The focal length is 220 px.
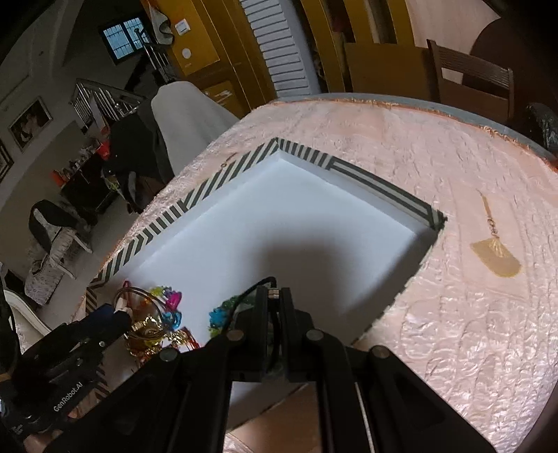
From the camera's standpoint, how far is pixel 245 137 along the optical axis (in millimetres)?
380

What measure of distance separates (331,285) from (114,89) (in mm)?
2618

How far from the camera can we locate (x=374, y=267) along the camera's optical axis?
0.504ft

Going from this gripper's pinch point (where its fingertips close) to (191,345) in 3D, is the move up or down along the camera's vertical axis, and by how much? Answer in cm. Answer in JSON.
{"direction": "down", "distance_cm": 5.5}

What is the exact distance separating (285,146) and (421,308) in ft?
0.767

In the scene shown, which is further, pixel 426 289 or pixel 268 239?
pixel 268 239

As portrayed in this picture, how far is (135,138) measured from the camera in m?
0.698

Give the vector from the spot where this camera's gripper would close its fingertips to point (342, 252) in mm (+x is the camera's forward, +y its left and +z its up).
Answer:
(43, -60, 25)

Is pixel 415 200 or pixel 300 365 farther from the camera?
pixel 415 200

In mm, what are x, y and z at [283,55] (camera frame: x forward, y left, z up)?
(716, -64, 845)

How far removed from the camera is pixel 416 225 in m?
0.150

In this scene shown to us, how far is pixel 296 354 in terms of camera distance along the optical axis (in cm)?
7.3

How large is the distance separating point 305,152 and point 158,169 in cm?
79.8

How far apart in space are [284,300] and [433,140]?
12.70 inches

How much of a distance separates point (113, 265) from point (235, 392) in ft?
0.698

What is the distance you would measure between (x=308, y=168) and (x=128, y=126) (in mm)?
866

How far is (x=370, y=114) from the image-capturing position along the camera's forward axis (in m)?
0.314

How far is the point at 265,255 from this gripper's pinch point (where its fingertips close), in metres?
0.068

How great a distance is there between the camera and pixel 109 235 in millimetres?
2008

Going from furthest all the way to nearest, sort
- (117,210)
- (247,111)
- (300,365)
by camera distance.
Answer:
(117,210) → (247,111) → (300,365)

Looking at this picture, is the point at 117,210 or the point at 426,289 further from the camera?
the point at 117,210

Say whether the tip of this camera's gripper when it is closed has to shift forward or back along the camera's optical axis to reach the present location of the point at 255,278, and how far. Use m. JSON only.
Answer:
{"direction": "forward", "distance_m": 0.053}

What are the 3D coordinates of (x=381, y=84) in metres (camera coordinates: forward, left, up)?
(0.593, -0.445, 0.609)

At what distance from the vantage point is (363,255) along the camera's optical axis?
0.163 meters

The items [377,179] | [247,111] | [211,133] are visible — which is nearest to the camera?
[377,179]

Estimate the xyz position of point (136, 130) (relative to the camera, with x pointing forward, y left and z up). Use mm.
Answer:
(680, 549, 449)

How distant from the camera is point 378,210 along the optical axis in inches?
7.18
